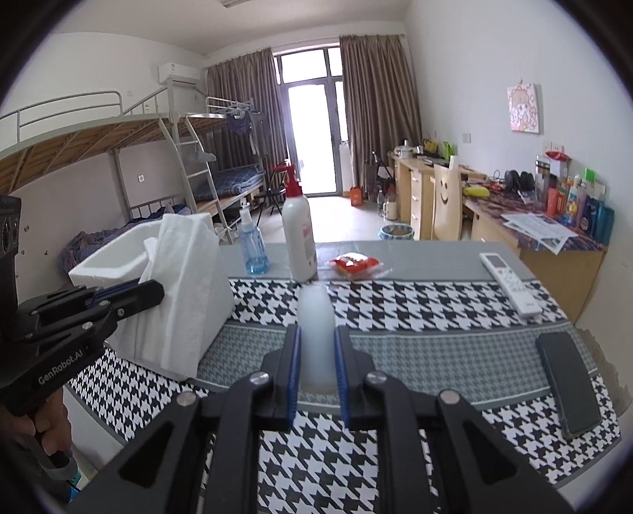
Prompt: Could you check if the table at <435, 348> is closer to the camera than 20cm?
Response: Nope.

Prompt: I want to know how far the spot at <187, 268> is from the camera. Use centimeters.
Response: 16cm.

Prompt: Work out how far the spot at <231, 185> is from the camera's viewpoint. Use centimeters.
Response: 306cm.

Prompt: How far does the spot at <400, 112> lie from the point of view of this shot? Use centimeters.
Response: 295cm.

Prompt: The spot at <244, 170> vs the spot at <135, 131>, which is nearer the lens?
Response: The spot at <135, 131>.

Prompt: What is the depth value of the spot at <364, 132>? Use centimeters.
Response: 318cm.

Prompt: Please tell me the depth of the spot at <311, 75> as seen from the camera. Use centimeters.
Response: 299cm.

